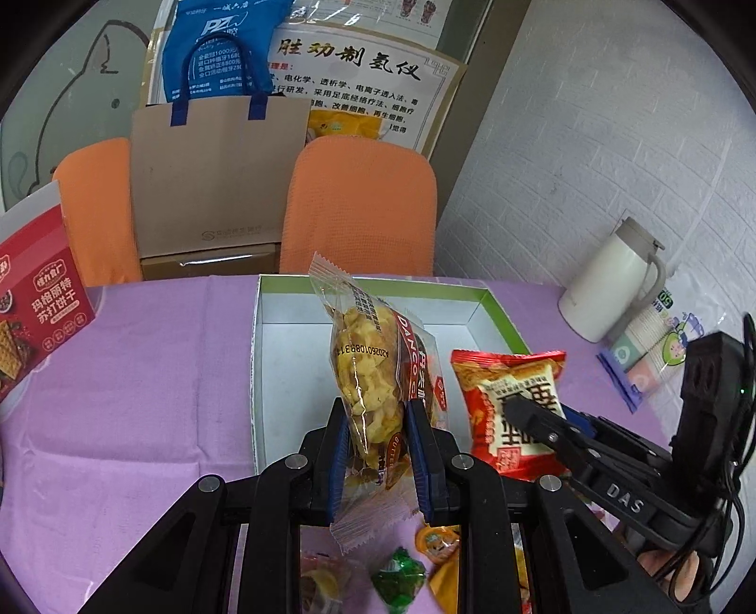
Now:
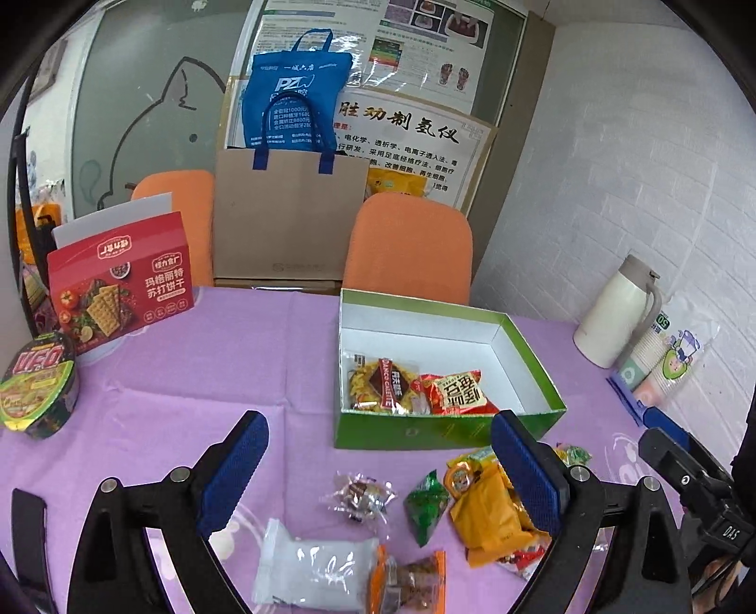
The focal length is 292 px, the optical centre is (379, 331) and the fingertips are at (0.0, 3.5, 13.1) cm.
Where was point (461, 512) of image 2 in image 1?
[443, 586]
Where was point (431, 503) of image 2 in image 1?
[404, 585]
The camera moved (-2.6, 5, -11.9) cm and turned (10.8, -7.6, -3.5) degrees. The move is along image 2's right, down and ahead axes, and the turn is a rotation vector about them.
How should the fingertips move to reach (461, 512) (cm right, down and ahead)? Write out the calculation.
Same point in image 1: (443, 586)
Lens distortion: too large to triangulate
Depth ≈ 22.7 cm
Right of the camera ≈ 7.6 cm
Down from the camera ≈ 16.9 cm
From the fingertips = (right, down, depth) - fingertips = (7.6, 16.9, 22.7) - (0.0, 3.5, 13.1) = (7.6, 13.4, 9.6) cm
Between the fingers? no
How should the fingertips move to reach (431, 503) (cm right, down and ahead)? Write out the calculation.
Same point in image 1: (404, 585)
Lens distortion: too large to triangulate
Depth ≈ 22.0 cm
Right of the camera ≈ 4.5 cm
Down from the camera ≈ 15.0 cm
From the fingertips = (right, down, depth) - fingertips = (4.5, 15.0, 22.0) - (0.0, 3.5, 13.1) = (4.5, 11.5, 8.9) cm
Between the fingers? no
